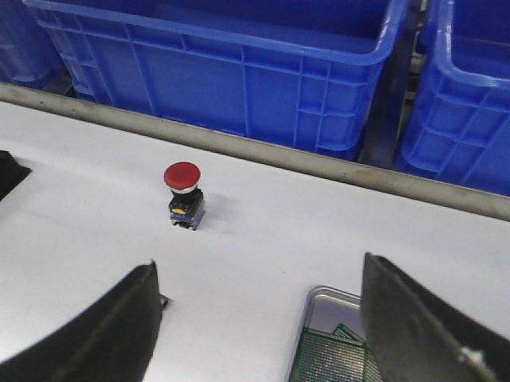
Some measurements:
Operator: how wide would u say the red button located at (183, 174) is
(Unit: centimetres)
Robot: 3.7 centimetres
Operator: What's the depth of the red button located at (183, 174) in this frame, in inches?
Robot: 16.1 inches
